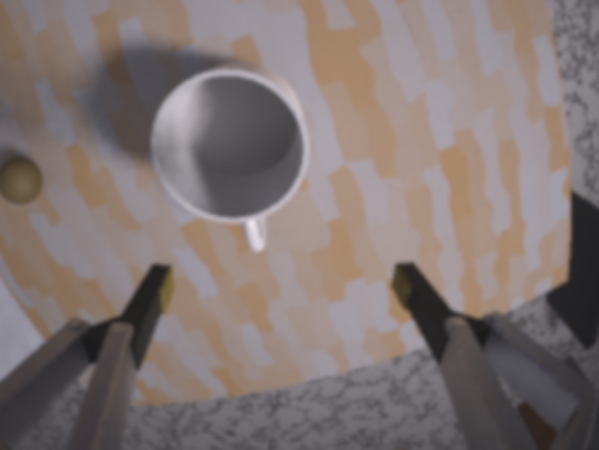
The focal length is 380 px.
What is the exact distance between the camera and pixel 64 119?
25.9 cm

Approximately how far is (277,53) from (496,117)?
187mm

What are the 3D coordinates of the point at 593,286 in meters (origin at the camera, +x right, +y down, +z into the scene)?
(1.138, 0.297, 1.170)

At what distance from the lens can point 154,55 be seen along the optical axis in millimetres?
242

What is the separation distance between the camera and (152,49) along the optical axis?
0.24m

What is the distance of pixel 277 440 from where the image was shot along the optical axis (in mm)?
2029

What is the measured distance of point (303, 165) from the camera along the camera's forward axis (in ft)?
0.68

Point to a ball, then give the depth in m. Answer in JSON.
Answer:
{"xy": [18, 181], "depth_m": 0.244}

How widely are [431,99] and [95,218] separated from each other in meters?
0.30

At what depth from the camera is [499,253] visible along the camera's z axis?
1.118 ft

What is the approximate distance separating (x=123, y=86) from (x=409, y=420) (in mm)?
2308

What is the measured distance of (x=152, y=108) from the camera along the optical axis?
0.855 ft

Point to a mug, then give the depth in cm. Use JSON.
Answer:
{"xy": [231, 145], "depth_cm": 27.4}

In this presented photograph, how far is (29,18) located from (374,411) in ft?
7.17

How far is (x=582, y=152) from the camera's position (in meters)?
1.29

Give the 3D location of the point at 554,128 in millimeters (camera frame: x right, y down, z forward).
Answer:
(234, -74, 285)
